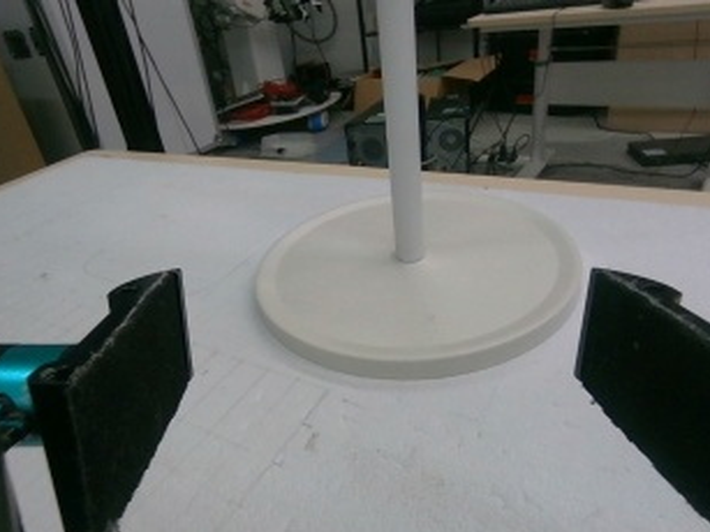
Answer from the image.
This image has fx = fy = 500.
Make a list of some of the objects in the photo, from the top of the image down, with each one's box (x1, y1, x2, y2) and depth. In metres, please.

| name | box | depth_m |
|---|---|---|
| open cardboard box | [354, 56, 497, 113] | 2.568 |
| black electronic device | [294, 62, 331, 104] | 3.533 |
| black electronic device | [426, 95, 469, 173] | 1.769 |
| black electronic device | [345, 95, 428, 167] | 1.795 |
| white round base stand | [257, 192, 580, 379] | 0.295 |

